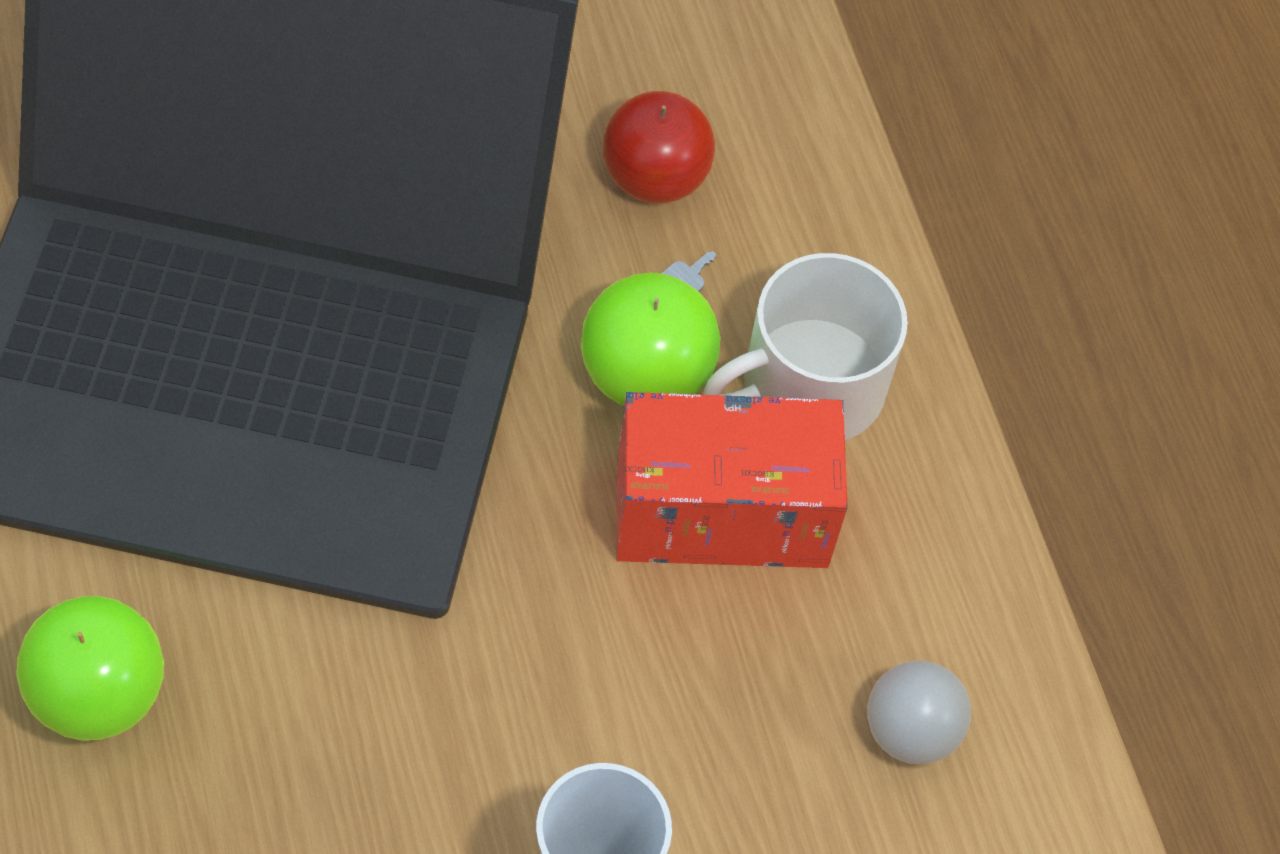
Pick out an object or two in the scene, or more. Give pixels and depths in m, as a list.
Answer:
- box (730, 480): 1.382 m
- laptop (273, 279): 1.501 m

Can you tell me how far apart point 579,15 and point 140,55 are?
0.305 metres

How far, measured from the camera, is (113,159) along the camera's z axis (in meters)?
1.497

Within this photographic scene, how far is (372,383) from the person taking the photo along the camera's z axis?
4.830 feet

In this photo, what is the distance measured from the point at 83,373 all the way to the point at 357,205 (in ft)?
0.616

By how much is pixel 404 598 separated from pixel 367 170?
0.258 m

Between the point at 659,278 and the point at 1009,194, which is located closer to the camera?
the point at 659,278

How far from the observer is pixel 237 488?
1.435m

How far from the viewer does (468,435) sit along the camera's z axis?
1.461m

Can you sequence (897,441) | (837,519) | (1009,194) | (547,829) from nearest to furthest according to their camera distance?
(547,829)
(837,519)
(897,441)
(1009,194)

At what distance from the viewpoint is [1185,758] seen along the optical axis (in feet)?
7.853

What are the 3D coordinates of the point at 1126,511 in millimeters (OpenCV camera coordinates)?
(487, 85, 2516)

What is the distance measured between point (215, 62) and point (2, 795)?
1.422 ft

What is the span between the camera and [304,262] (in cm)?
150.9

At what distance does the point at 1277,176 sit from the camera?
2725 mm

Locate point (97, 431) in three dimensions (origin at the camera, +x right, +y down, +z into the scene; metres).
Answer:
(-0.312, 0.003, 1.446)

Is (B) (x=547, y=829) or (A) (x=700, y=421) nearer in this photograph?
(B) (x=547, y=829)

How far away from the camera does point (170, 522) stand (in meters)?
1.422
